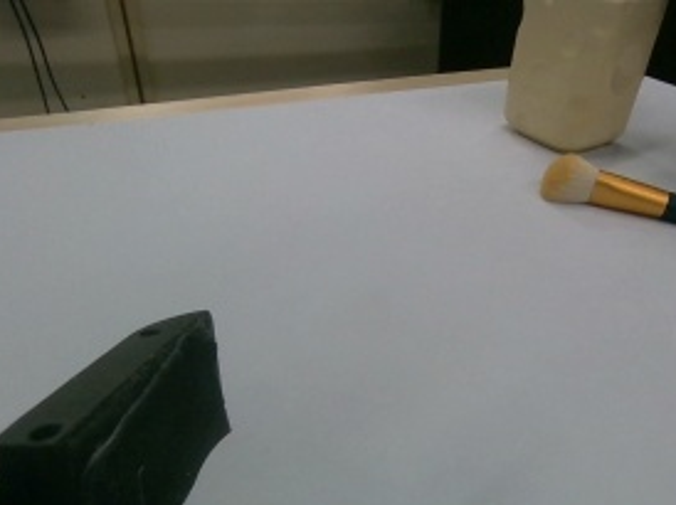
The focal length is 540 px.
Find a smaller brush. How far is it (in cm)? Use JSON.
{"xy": [576, 183], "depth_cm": 33.4}
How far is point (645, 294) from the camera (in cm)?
27.0
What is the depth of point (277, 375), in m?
0.201
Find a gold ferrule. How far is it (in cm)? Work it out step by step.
Location: (622, 193)
Edges: (596, 186), (664, 209)
Apparent size = sqrt((664 - 596)^2 + (209 - 186)^2) = 72 px
Actual size: about 4.4 cm
Depth = focal length * actual size / apparent size = 540 * 4.4 / 72 = 33.0 cm
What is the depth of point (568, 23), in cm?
36.5
